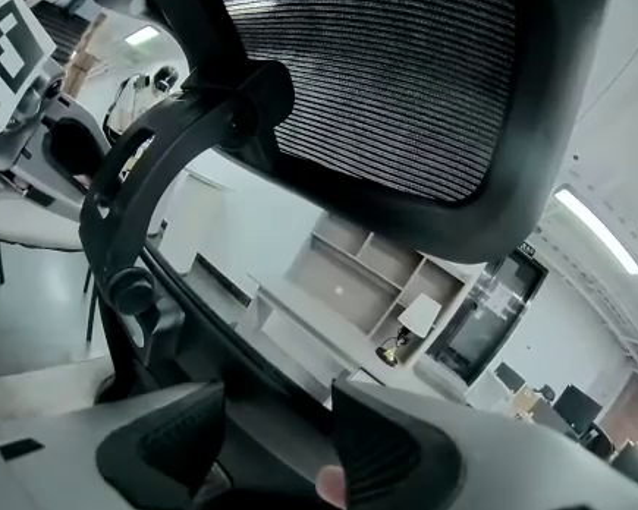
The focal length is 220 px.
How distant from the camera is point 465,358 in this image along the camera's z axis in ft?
11.855

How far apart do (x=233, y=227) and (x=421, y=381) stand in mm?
3474

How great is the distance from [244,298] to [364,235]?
0.989 metres

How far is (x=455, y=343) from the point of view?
3.680 metres

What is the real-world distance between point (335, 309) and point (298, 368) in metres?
0.444

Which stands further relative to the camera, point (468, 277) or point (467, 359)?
point (467, 359)

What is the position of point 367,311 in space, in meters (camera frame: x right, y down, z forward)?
(0.293, 0.331, 1.306)

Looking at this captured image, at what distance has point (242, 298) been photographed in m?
1.607

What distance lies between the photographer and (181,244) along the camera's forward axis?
1406mm

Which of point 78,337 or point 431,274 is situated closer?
point 78,337

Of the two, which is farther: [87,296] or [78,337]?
[87,296]

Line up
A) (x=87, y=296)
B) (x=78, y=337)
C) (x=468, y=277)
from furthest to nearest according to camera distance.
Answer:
(x=468, y=277), (x=87, y=296), (x=78, y=337)

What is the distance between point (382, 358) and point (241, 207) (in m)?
1.336

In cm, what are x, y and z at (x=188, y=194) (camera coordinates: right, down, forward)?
(-85.4, -42.8, 130.1)

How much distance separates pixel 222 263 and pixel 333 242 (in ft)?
2.897

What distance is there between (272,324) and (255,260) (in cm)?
46.4

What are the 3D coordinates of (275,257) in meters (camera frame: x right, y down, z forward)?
(-0.291, 0.013, 1.458)

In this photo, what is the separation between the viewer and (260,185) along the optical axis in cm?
149.3

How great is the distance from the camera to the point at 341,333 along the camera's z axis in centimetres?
109.2

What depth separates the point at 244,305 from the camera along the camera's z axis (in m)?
1.625

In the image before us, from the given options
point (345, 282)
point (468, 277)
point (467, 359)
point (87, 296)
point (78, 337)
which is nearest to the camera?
point (78, 337)

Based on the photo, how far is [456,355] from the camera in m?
3.666

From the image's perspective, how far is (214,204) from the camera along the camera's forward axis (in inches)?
58.47
